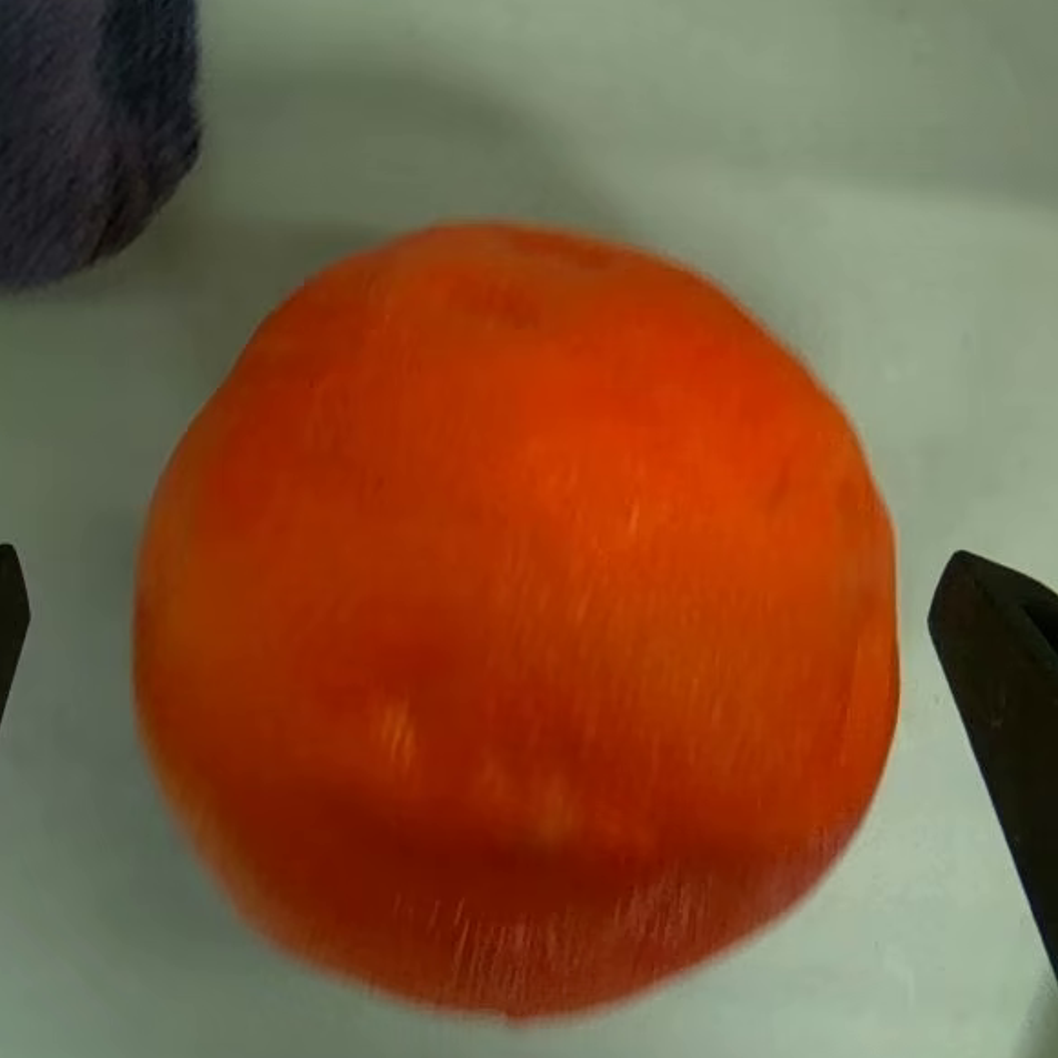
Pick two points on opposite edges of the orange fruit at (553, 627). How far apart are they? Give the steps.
Physical size ≈ 6.2 cm
Edge pixels: (139, 563), (896, 681)
Size in the image = √((896 - 139)² + (681 - 563)²) = 766 px
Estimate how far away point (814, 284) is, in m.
0.146
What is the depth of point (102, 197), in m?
0.113
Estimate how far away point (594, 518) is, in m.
0.083
